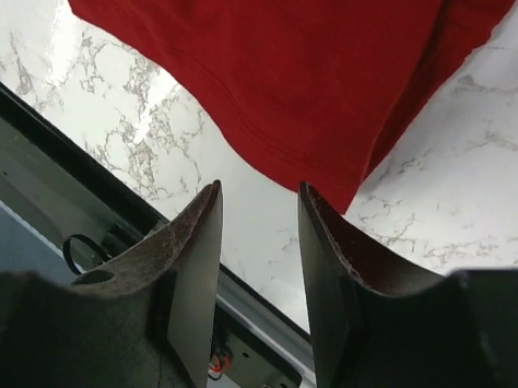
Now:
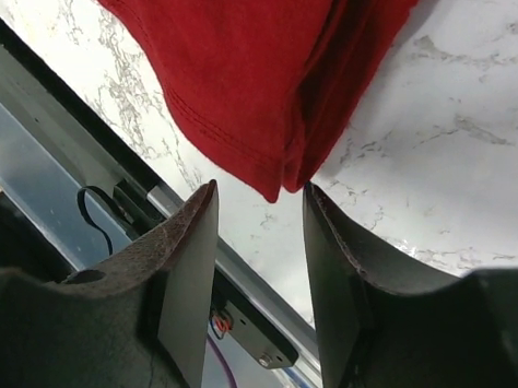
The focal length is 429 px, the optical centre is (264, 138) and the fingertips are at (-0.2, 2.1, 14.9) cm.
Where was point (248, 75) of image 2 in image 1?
[340, 108]
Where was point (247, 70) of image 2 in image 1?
[340, 104]
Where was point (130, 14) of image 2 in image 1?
[189, 62]
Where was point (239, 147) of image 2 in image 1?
[323, 168]
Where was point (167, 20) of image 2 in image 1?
[257, 65]
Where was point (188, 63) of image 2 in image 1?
[274, 101]
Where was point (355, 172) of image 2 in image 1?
[393, 186]
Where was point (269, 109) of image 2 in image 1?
[363, 134]
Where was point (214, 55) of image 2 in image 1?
[305, 93]
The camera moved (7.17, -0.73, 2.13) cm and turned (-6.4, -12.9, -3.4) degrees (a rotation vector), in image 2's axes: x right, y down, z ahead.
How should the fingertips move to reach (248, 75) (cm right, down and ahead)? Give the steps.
Match in image 1: (340, 108)
Lens distortion: small
Corrected for the turn = (340, 108) rotated by (6.4, 12.9, 3.4) degrees = (451, 63)
Disparity in x = 451 - 248 = 203 px
Pixels from centre = 451 - 264 = 187 px
Depth = (focal length * move right - pixels from centre * move ahead) / disparity = (429 * 7.17 - 187 * 2.13) / 203 = (3075.93 - 398.31) / 203 = 2677.62 / 203 = 13.2 cm
Right of the camera = (x - centre x) * depth / focal length = (248 - 264) * 13.2 / 429 = -0.5 cm
Down from the camera = (y - centre y) * depth / focal length = (75 - 138) * 13.2 / 429 = -1.9 cm
From the fingertips = (right, down, depth) - fingertips = (-0.5, -1.9, 13.2) - (-0.2, 2.1, 14.9) = (-0.3, -4.0, -1.7) cm
Would the fingertips close on that exact spot? no
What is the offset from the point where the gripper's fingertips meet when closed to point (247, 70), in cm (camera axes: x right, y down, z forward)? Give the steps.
Match in image 1: (340, 104)
Lens distortion: small
Corrected for the turn = (340, 104) rotated by (6.4, 12.9, 3.4) degrees = (451, 59)
Disparity in x = 451 - 247 = 204 px
Pixels from centre = 451 - 264 = 187 px
Depth = (focal length * move right - pixels from centre * move ahead) / disparity = (429 * 7.17 - 187 * 2.13) / 204 = (3075.93 - 398.31) / 204 = 2677.62 / 204 = 13.1 cm
Right of the camera = (x - centre x) * depth / focal length = (247 - 264) * 13.1 / 429 = -0.5 cm
Down from the camera = (y - centre y) * depth / focal length = (70 - 138) * 13.1 / 429 = -2.1 cm
From the fingertips = (right, down, depth) - fingertips = (-0.5, -2.1, 13.1) - (-0.2, 2.1, 14.9) = (-0.3, -4.2, -1.8) cm
Would the fingertips close on that exact spot? no
